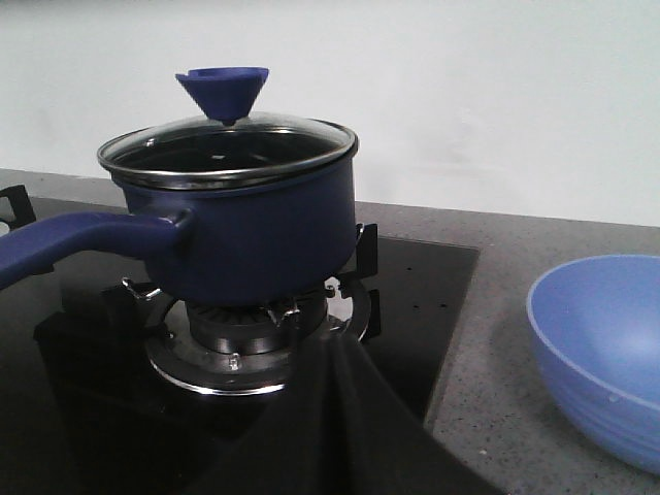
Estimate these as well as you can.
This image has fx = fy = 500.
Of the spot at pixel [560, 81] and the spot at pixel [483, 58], the spot at pixel [483, 58] is higher.
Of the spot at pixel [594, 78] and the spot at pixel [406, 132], the spot at pixel [594, 78] is higher.
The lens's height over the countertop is 24.2 cm.
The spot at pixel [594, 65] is 15.7 cm above the countertop.
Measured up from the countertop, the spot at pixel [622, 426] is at 5.6 cm.
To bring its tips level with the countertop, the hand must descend 16.2 cm.
